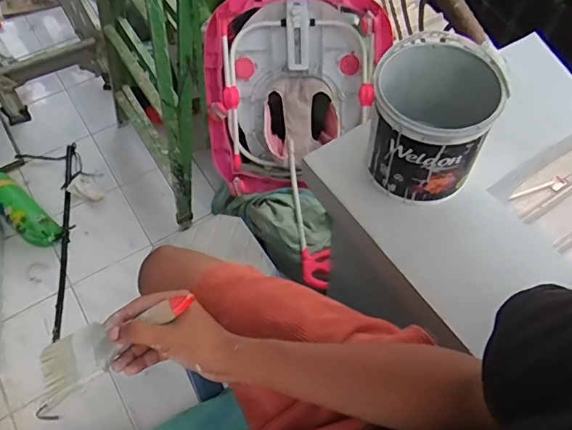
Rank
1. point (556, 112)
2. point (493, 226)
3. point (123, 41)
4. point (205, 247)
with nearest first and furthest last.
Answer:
1. point (493, 226)
2. point (556, 112)
3. point (205, 247)
4. point (123, 41)

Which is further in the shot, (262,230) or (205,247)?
(262,230)

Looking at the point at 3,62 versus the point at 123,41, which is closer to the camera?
the point at 123,41

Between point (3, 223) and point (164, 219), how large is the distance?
0.62m

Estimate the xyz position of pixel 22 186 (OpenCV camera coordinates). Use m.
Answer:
(-0.992, -0.108, 1.910)

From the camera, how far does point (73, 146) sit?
2.05 m

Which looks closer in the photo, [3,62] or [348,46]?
[348,46]

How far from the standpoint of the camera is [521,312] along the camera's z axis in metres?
0.36

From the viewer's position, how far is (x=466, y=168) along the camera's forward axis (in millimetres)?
762

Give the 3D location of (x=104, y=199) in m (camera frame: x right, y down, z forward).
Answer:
(-0.678, -0.058, 1.887)

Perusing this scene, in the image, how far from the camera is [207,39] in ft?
5.08

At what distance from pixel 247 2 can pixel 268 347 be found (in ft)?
4.17

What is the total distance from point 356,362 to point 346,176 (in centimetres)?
56.0

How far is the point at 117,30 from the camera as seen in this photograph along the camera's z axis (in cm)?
168.0

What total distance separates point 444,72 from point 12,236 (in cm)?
165.6

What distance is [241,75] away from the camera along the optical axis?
1.59 meters

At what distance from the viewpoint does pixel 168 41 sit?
1.29 metres

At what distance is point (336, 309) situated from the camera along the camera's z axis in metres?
0.59

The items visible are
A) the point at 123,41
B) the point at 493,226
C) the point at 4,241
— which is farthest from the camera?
the point at 4,241

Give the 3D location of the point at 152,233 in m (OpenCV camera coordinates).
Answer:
(-0.598, 0.083, 2.261)

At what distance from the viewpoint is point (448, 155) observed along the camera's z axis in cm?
71.0

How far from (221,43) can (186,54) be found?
0.23m

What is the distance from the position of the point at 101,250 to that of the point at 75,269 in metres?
0.10
